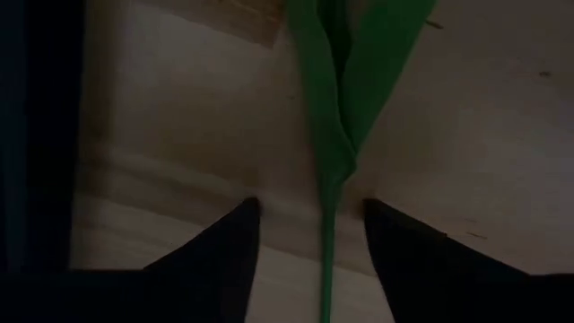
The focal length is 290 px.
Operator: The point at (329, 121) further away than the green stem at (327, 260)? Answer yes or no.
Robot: No
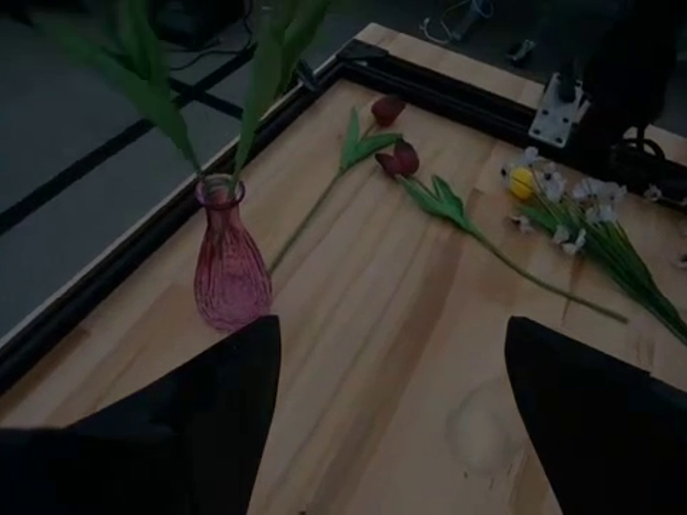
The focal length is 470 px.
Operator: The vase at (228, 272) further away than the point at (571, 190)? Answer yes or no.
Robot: No
